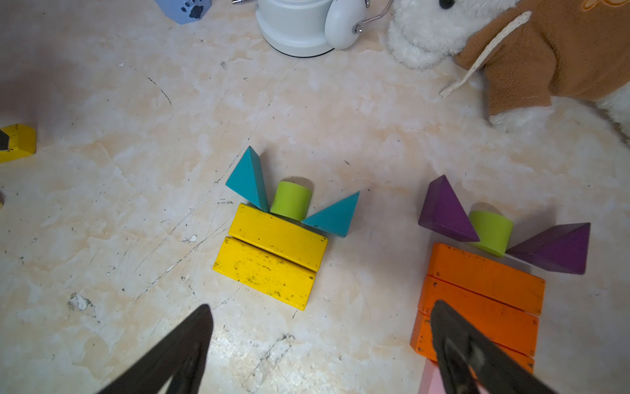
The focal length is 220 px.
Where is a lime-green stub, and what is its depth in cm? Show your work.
Location: (291, 199)
Endpoints: (274, 195), (308, 205)
Apparent size = sqrt((308 - 274)^2 + (205 - 195)^2) = 35 px
Physical size ≈ 3.4 cm
Distance = focal length * physical size / apparent size = 220 * 3.4 / 35 = 21.4 cm
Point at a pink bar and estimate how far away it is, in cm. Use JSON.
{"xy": [430, 378], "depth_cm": 17.8}
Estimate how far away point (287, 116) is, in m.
0.241
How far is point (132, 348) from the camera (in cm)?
20.2
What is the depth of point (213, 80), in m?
0.255
